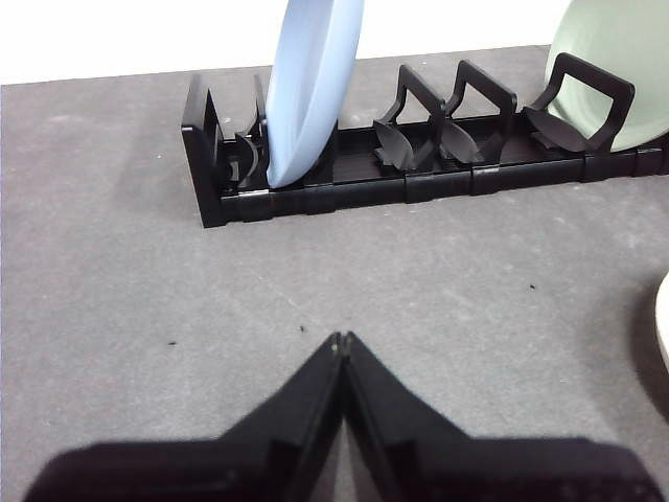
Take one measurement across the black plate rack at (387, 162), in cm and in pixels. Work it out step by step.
Actual size ≈ 34.0 cm
Edges: (187, 153), (633, 101)
Size in pixels = √((633 − 187)² + (153 − 101)²) = 449 px
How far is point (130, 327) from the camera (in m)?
0.278
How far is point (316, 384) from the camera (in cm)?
9.8
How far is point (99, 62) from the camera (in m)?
0.646
